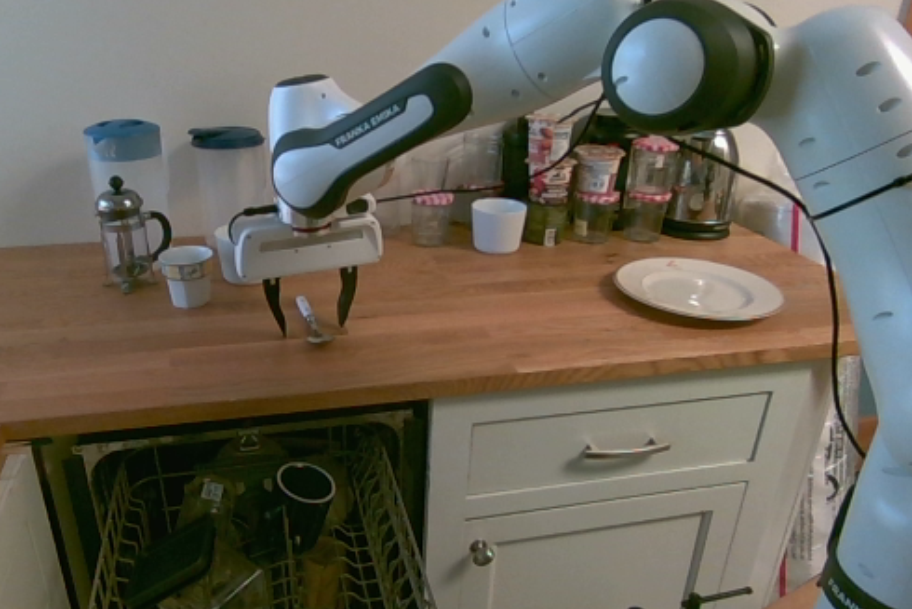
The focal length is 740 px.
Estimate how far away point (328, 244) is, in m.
1.00
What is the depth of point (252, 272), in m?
0.98
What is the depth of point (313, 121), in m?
0.89
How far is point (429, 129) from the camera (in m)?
0.72
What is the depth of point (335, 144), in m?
0.77
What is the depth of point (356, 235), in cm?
100.6
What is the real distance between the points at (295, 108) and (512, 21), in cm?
30.0
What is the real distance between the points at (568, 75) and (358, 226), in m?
0.39
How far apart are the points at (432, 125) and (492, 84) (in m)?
0.07
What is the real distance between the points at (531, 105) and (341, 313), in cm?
44.5
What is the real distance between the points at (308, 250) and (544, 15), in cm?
44.9
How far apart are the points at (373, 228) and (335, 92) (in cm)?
19.2
